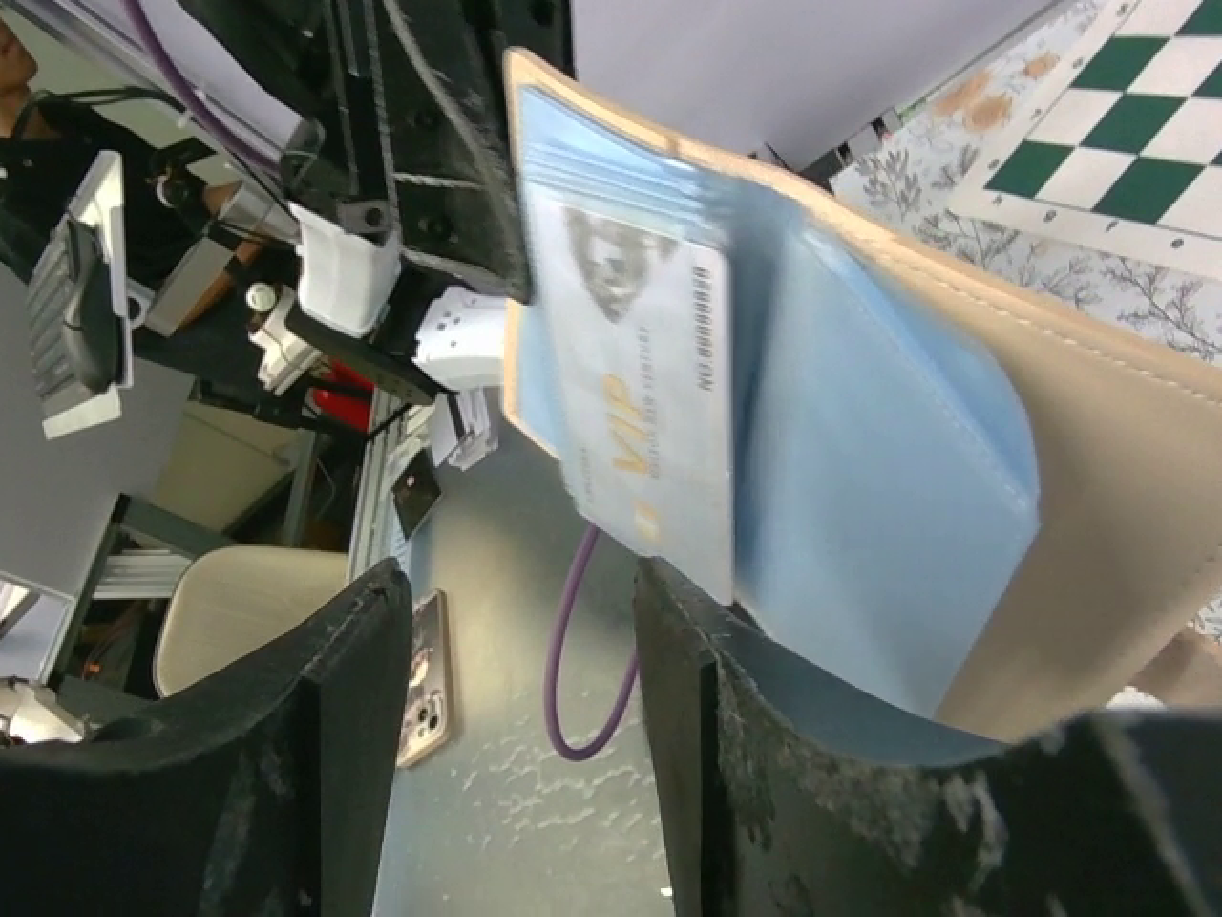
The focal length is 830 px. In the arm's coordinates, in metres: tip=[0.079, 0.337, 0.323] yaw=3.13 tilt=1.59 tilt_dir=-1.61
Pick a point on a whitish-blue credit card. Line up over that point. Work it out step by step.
Whitish-blue credit card: pixel (629, 281)
Spot straight below the gripper: (1122, 892)
Error right in the picture ≈ 0.035 m, after correcting for the viewing angle (in raw pixels, the point is left of the landing spot)
Error up in the picture ≈ 0.045 m
Picture right, in the arm's axes = (cos(yaw), sin(yaw)) = (cos(3.13), sin(3.13)) = (-1.000, 0.012)
Picture up, in the arm's axes = (-sin(yaw), cos(yaw)) = (-0.012, -1.000)
Move = error right · picture right + error up · picture up = 0.035 · (-1.000, 0.012) + 0.045 · (-0.012, -1.000) = (-0.036, -0.045) m
Target = tip + move = (0.079, 0.337) + (-0.036, -0.045) = (0.043, 0.292) m
Distance to move = √((-0.036)² + (-0.045)²) = 0.058 m
Lined up already (within 0.02 m)? 0.058 ≥ 0.02, so no
